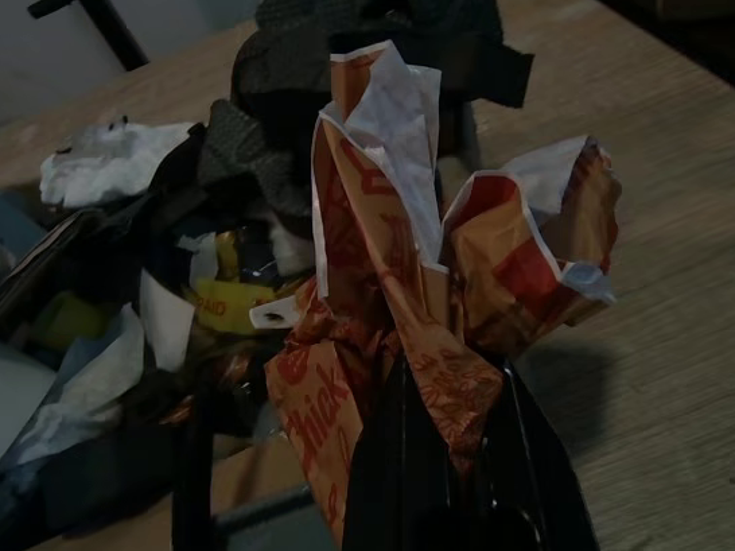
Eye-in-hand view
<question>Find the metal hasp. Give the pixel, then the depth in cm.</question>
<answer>No metal hasp in this image.</answer>
